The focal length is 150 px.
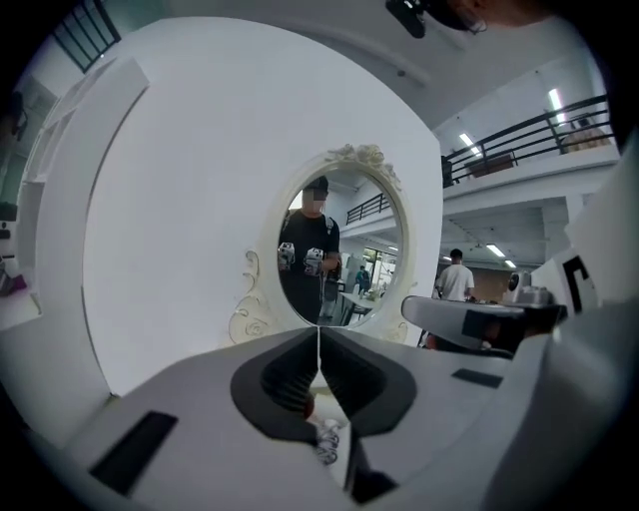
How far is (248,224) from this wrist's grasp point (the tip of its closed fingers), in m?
0.367

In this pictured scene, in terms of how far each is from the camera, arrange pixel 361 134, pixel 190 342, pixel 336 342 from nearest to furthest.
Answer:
pixel 336 342
pixel 190 342
pixel 361 134

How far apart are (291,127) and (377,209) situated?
41.2cm

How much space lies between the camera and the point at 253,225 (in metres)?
0.387

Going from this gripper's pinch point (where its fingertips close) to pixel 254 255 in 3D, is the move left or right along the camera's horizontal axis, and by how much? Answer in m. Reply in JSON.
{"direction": "left", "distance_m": 0.184}

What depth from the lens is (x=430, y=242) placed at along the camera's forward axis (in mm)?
589

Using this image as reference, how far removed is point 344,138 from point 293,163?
0.215 m

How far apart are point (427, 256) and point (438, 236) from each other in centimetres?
14.8

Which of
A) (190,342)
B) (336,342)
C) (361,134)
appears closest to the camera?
(336,342)

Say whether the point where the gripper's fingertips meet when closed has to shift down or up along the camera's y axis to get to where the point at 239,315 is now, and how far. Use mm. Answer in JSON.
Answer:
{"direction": "down", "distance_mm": 121}

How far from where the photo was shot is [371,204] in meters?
0.509

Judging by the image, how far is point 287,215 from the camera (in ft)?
1.353

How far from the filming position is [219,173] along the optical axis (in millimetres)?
363

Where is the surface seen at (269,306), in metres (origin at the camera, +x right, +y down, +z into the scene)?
(-0.143, 0.149, 0.401)

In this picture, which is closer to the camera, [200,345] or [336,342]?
[336,342]

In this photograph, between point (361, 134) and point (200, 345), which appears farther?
point (361, 134)

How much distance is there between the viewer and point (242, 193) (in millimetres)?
379

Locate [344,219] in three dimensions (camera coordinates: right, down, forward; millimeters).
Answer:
(84, -117, 491)

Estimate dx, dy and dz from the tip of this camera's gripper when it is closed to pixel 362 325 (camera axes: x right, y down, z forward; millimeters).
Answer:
(147, 204, 389)

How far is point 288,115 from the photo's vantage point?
40.0cm

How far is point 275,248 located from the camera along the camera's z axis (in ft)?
1.300

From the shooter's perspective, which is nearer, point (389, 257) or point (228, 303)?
point (228, 303)

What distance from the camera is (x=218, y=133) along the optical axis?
1.160 feet

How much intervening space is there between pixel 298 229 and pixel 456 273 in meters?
2.313

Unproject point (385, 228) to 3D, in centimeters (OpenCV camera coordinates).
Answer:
(24.4, -9.6, 52.5)

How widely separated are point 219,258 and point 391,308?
0.585 m
